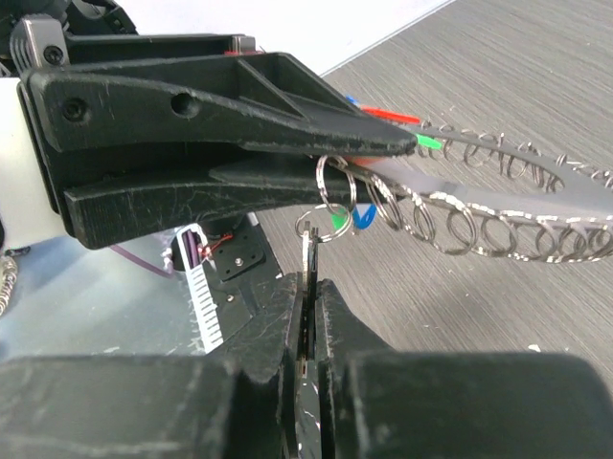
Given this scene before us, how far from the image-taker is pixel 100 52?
0.480ft

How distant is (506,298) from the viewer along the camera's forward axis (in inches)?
16.65

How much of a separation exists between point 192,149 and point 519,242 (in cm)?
11.9

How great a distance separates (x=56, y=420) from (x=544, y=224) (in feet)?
0.411

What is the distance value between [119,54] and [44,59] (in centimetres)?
2.7

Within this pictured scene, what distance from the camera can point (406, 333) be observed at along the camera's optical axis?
440 mm

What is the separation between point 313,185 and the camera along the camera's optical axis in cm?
14.8

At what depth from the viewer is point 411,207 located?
0.135m

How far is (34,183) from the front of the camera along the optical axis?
14.4cm

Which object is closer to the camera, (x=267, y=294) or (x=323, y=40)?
(x=267, y=294)

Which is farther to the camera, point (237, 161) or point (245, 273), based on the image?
point (245, 273)

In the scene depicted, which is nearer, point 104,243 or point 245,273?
point 104,243

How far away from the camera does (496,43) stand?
655 mm

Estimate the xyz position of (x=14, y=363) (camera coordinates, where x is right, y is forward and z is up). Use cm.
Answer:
(-2.4, 3.5, -1.1)

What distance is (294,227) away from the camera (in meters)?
0.582

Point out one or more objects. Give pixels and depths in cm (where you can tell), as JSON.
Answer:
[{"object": "small split ring", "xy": [335, 182]}, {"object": "table", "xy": [587, 86], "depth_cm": 54.3}, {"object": "keyring", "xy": [491, 196]}]

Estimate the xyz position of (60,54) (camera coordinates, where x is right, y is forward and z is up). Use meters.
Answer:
(-0.078, 0.133, 0.056)

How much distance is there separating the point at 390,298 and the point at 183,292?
0.292 meters
